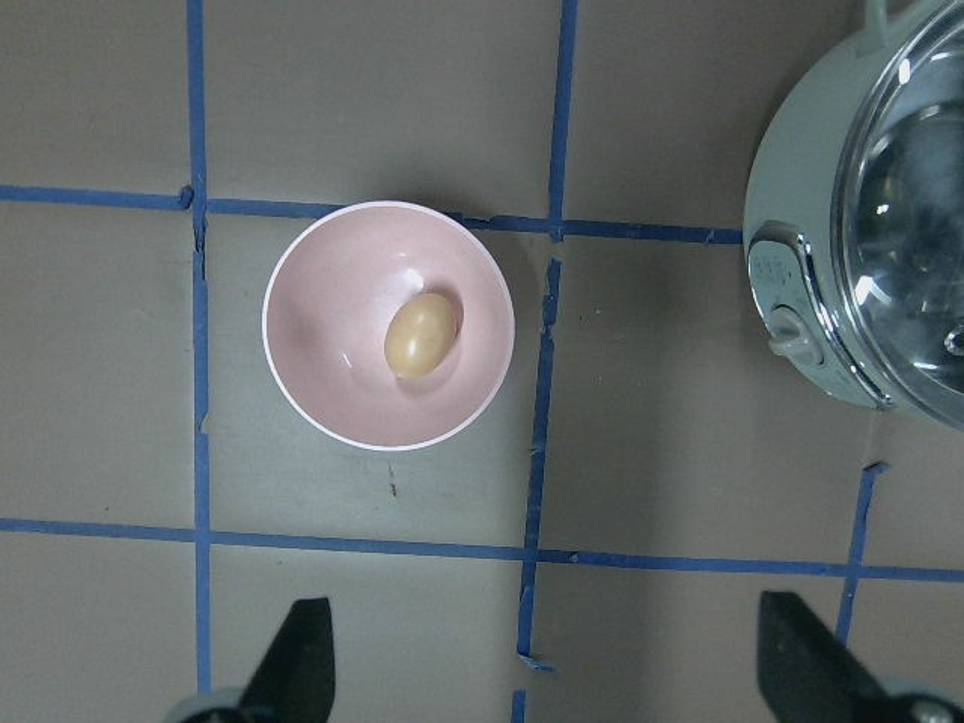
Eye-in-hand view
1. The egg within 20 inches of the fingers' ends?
Yes.
